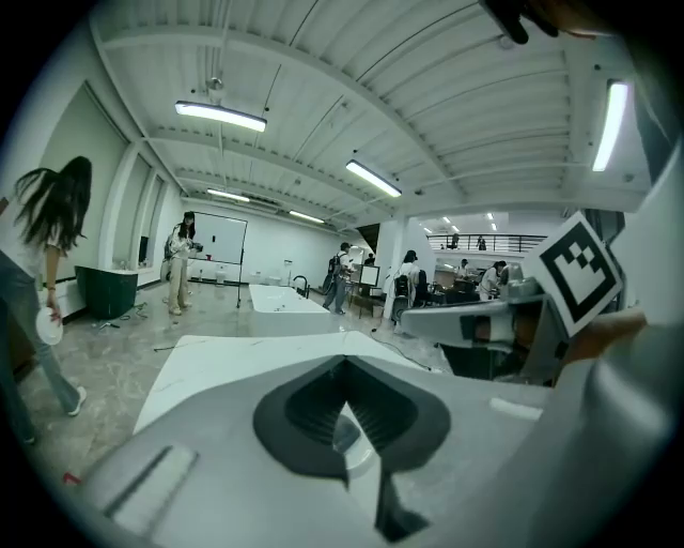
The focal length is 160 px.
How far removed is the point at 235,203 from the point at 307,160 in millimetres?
2952

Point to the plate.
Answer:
(49,326)

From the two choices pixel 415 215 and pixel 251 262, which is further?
pixel 251 262

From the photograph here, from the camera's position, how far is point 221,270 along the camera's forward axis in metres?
4.00

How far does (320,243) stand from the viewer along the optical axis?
5.29m

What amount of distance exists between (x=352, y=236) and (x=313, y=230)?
1.32 metres

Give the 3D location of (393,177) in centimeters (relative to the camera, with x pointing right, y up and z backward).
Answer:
(92.0, 180.2, -264.5)

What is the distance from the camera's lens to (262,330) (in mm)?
1320

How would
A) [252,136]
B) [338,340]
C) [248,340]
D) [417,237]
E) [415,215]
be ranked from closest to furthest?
[248,340] → [338,340] → [252,136] → [415,215] → [417,237]

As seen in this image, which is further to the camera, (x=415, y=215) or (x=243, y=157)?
(x=415, y=215)

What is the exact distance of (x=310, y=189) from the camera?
3736 mm

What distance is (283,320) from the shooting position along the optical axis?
1417 mm

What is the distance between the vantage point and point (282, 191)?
392.5cm

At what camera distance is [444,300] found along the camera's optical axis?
2.42 meters

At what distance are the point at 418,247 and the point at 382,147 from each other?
300.9 cm

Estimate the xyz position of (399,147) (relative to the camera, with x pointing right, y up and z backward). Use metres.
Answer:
(0.781, 1.807, -1.869)

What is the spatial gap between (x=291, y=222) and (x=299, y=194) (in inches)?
41.57

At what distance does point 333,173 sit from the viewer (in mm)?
2894
